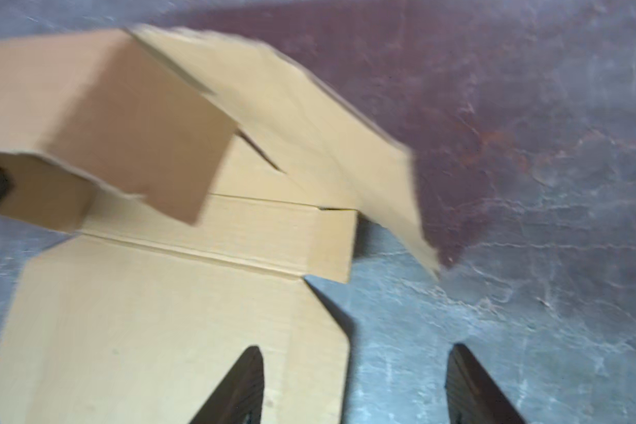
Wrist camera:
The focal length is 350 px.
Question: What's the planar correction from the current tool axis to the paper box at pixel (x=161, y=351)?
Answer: Left: 11.7 centimeters, then down: 10.8 centimeters.

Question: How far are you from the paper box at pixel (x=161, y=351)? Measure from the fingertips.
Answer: ~18.1 centimeters.

